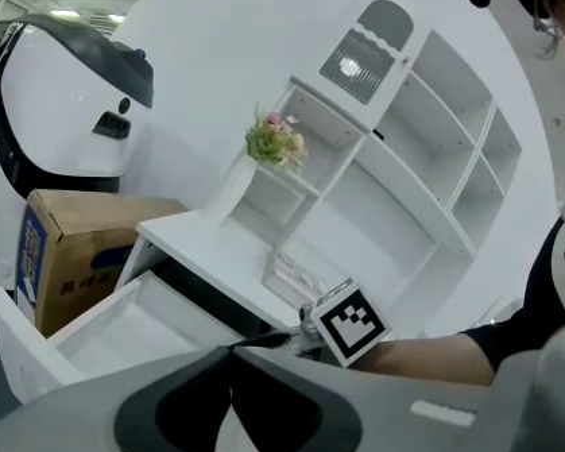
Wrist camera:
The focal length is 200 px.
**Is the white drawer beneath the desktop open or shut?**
Open

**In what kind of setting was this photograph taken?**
It was taken indoors, in front of a white desk with shelving against a white wall.

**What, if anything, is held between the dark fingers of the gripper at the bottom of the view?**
No object is clearly visible in the grasp of the gripper.

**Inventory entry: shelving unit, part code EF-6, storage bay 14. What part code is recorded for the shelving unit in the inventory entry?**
EF-6

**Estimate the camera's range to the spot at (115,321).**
roughly 27.8 cm

